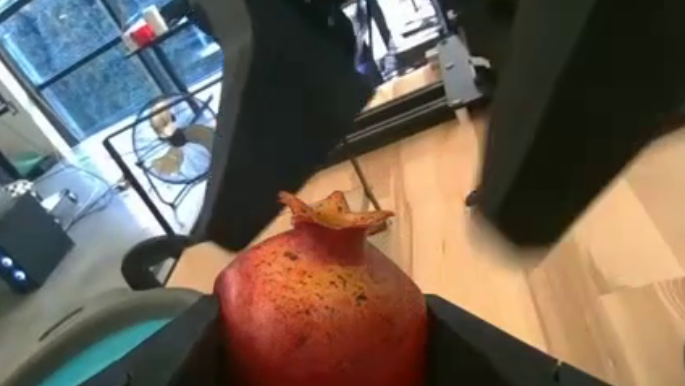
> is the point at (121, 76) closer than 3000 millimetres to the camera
No
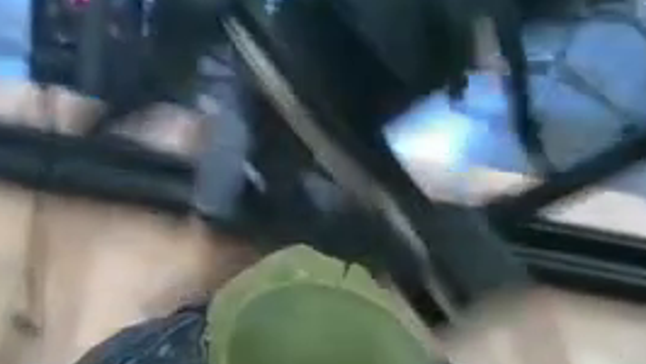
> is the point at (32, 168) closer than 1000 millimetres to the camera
Yes
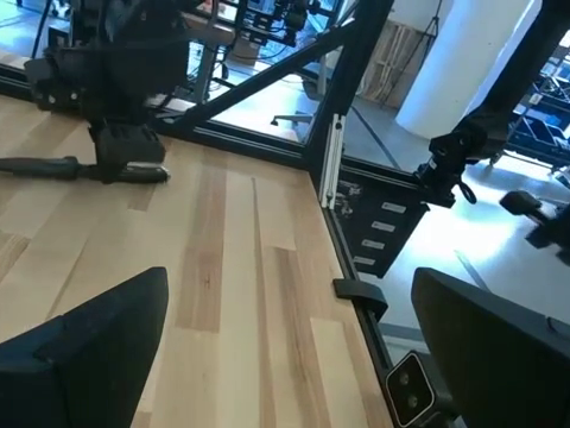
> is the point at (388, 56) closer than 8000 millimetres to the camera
Yes
